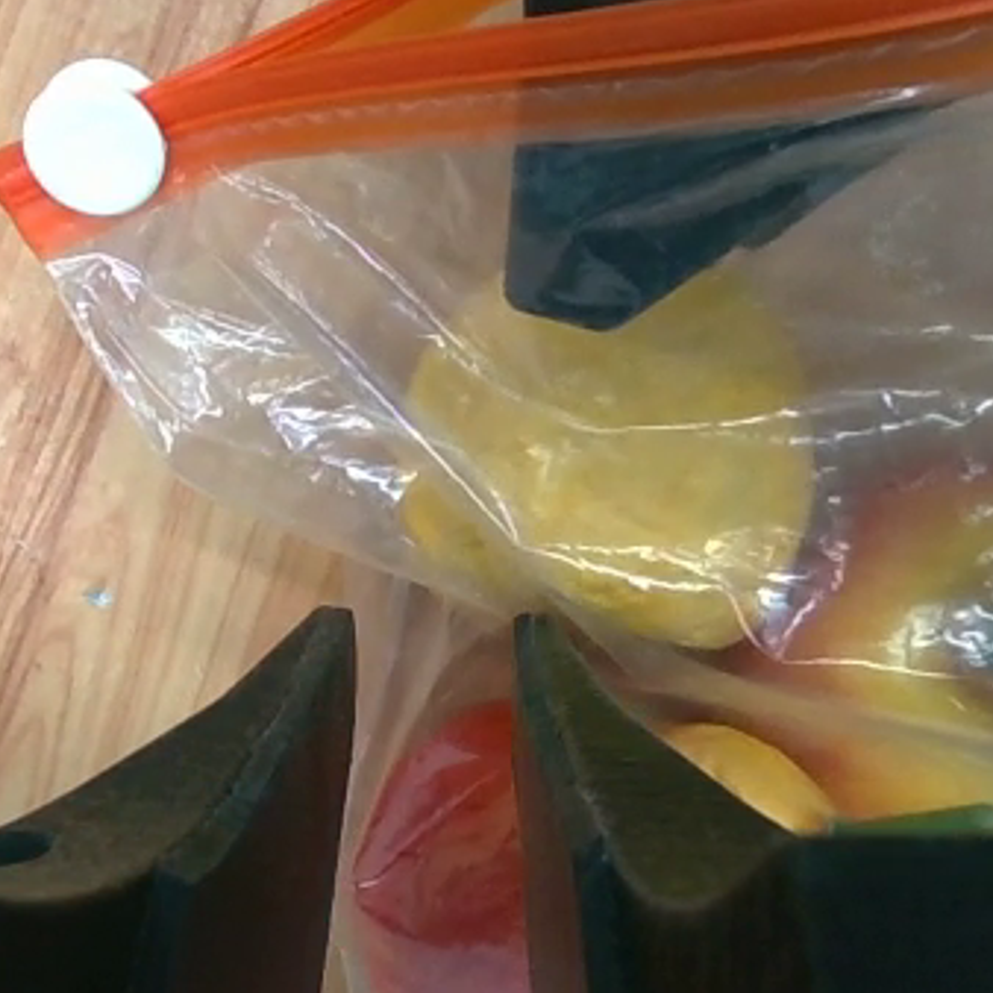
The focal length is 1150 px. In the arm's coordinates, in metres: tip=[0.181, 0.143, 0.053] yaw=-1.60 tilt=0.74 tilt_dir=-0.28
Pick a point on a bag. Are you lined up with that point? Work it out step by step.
Bag: at (818, 521)
Spot straight below the gripper: (385, 576)
Error right in the image ≈ 0.052 m
Error up in the image ≈ 0.016 m
Image right, in the arm's axes = (cos(yaw), sin(yaw)) = (cos(-1.60), sin(-1.60)) = (-0.029, -1.000)
Image up, in the arm's axes = (-sin(yaw), cos(yaw)) = (1.000, -0.029)
Move = error right × image right + error up × image up = 0.052 × (-0.029, -1.000) + 0.016 × (1.000, -0.029) = (0.014, -0.052) m
Target = tip + move = (0.181, 0.143) + (0.014, -0.052) = (0.195, 0.091) m
Distance to move = √(0.014² + (-0.052)²) = 0.054 m
Lined up (within 0.02 m)? 0.054 ≥ 0.02, so no
